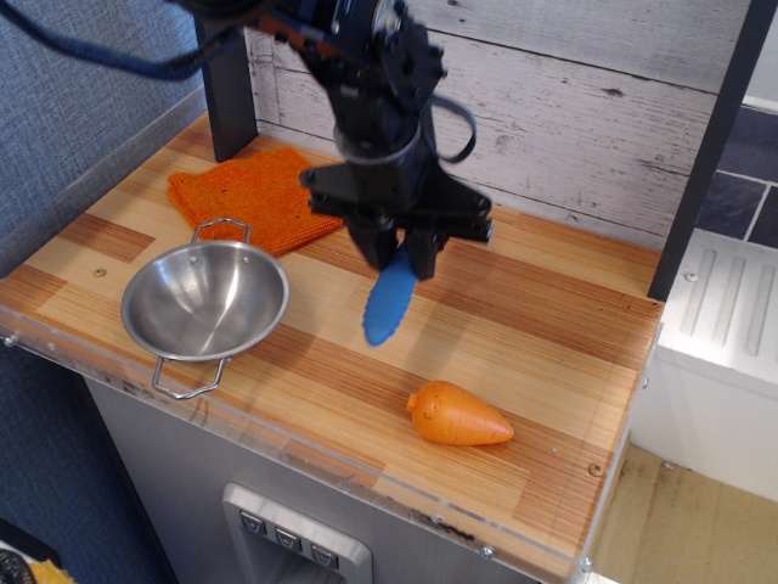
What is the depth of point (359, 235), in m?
0.398
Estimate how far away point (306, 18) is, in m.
0.238
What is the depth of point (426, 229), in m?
0.379
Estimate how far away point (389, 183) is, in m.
0.353
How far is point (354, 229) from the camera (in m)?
0.394
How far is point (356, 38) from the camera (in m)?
0.256
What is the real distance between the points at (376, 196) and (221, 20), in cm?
16.1
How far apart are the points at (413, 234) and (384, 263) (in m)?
0.050
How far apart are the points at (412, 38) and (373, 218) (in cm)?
12.0
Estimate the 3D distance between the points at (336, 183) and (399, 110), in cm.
7.5
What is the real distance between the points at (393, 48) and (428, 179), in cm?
10.4
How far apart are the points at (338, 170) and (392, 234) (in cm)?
5.8
